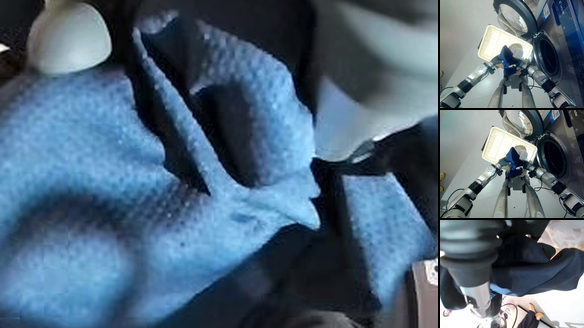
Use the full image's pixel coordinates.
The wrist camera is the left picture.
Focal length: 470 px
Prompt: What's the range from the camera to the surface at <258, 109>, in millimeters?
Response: 74

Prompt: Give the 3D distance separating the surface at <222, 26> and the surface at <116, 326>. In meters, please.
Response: 0.060

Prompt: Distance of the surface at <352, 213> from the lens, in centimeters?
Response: 10.0

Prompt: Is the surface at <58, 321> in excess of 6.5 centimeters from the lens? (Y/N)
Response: Y

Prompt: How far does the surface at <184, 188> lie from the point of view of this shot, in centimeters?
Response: 8.6

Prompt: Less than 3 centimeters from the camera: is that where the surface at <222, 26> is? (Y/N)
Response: N

